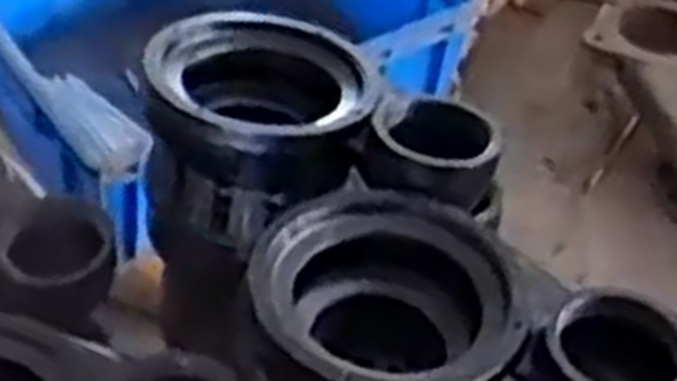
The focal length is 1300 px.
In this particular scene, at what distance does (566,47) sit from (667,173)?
0.705ft

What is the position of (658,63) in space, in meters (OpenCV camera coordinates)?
(0.298, -0.118, 1.233)

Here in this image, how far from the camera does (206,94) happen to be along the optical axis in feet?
2.758

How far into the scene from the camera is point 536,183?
49.03 inches

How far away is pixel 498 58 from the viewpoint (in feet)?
4.563

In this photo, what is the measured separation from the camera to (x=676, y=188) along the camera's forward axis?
123.4cm

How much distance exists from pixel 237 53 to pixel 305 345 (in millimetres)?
273

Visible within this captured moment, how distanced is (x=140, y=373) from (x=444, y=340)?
169mm

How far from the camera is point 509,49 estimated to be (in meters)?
1.398

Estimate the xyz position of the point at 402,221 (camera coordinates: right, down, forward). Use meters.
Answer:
(0.035, 0.017, 0.713)

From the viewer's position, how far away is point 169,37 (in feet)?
2.681

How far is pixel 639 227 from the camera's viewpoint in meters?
1.220

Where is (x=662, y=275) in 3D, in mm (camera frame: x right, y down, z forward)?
(293, 78, 1192)

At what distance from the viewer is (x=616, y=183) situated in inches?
49.48

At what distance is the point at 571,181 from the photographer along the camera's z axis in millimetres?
1252

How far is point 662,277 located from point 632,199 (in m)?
0.087
